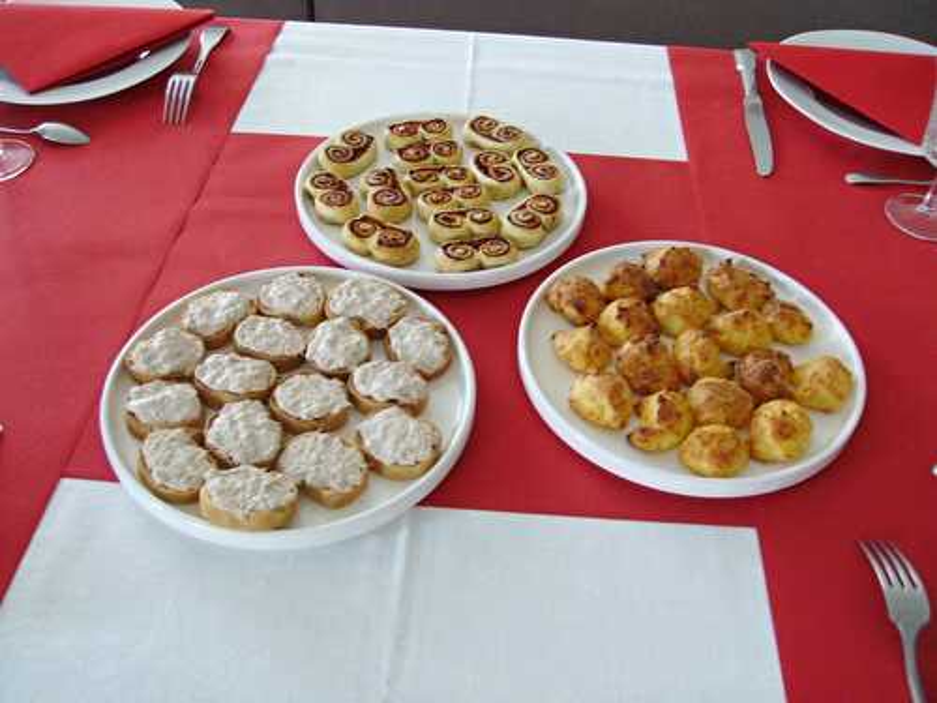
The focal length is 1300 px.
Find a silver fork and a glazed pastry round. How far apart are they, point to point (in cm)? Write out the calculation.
Silver fork: at (188, 77), depth ≈ 137.7 cm
Glazed pastry round: at (248, 499), depth ≈ 96.0 cm
Difference across the image ≈ 42.1 cm
Depth difference = 137.7 - 96.0 = 41.7 cm
Straight-line distance = sqrt(difference across the image^2 + depth difference^2) = sqrt(42.1^2 + 41.7^2) = 59.3 cm
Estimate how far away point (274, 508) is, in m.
0.959
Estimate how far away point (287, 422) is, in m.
1.024
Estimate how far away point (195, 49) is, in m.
1.446
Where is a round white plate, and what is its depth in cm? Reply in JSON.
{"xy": [310, 514], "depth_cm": 98.9}
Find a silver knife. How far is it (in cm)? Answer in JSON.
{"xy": [754, 113], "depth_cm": 138.6}
